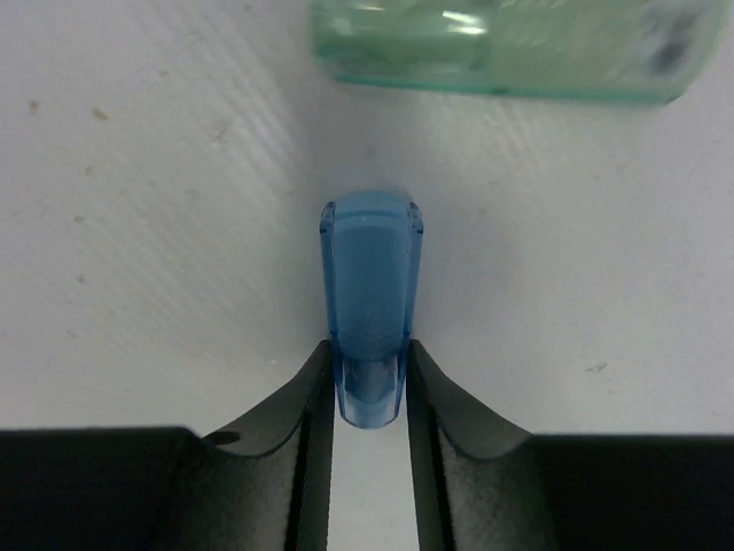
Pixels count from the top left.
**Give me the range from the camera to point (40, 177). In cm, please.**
11.5 centimetres

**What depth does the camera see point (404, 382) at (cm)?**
14.5 centimetres

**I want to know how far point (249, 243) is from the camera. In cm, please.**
12.8 centimetres

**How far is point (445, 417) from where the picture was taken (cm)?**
8.0 centimetres

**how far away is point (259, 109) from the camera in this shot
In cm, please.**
10.8 centimetres

